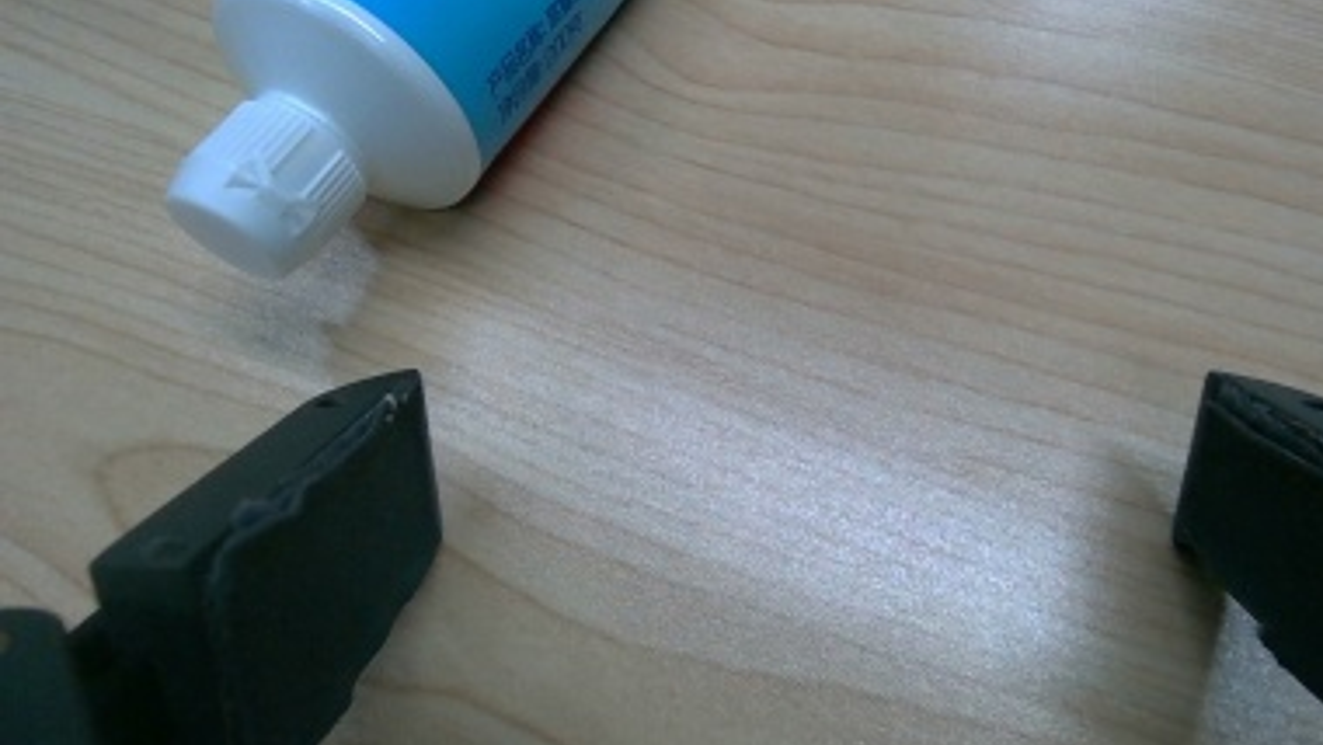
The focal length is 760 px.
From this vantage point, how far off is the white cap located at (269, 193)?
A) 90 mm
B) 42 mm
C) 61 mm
A)
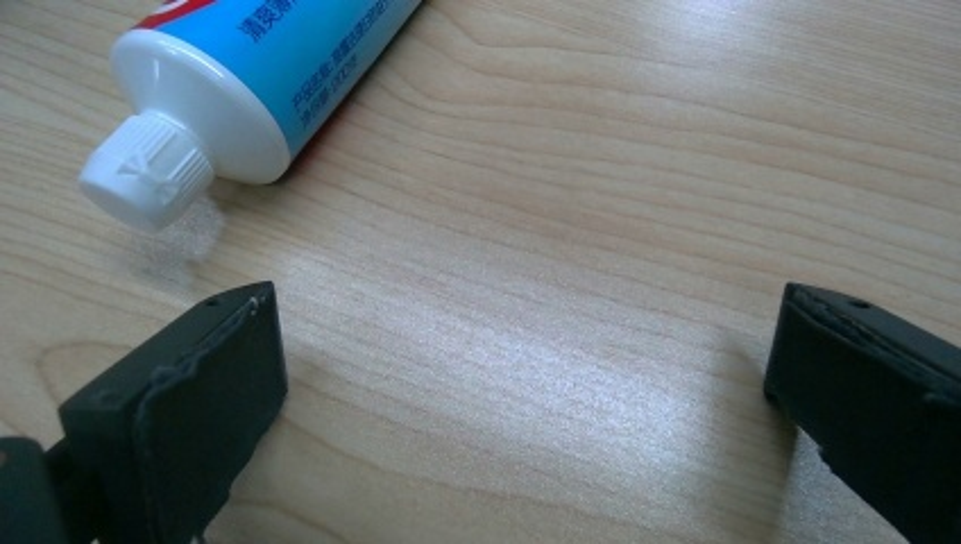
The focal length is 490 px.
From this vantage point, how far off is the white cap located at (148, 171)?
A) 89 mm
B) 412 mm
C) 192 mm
A)
